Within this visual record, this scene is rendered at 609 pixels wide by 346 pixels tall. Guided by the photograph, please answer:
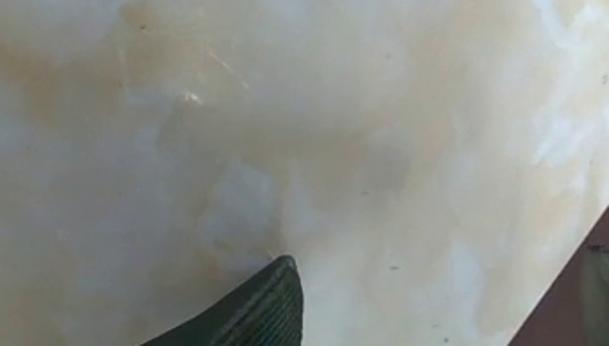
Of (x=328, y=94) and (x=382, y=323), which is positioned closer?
(x=328, y=94)

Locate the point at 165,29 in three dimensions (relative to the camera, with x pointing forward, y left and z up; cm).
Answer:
(13.1, 2.2, 2.3)

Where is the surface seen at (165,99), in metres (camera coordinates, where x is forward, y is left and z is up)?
(0.134, 0.022, 0.012)

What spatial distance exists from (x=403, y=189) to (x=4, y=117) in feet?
0.26

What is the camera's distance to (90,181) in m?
0.13

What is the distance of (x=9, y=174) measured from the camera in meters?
0.12

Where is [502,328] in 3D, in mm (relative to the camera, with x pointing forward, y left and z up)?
(197, -52, -41)

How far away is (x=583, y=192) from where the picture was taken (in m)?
0.20

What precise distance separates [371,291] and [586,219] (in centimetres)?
7.4

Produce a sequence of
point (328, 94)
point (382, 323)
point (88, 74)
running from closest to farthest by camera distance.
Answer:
point (88, 74) → point (328, 94) → point (382, 323)

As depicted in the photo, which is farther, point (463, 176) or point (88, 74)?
point (463, 176)

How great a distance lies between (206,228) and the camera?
14.4cm

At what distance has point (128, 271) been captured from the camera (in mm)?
138

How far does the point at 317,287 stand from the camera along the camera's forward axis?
16.1 centimetres

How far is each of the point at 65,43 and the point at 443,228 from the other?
91mm

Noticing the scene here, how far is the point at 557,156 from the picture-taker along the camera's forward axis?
7.59 inches

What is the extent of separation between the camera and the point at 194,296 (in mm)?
147

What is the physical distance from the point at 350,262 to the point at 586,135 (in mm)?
78

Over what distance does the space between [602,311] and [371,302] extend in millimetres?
56

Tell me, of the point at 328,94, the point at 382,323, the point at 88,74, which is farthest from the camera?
the point at 382,323

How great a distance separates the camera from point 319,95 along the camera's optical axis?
150 millimetres

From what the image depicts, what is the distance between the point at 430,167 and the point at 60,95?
0.08m

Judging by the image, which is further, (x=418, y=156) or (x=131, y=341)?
(x=418, y=156)
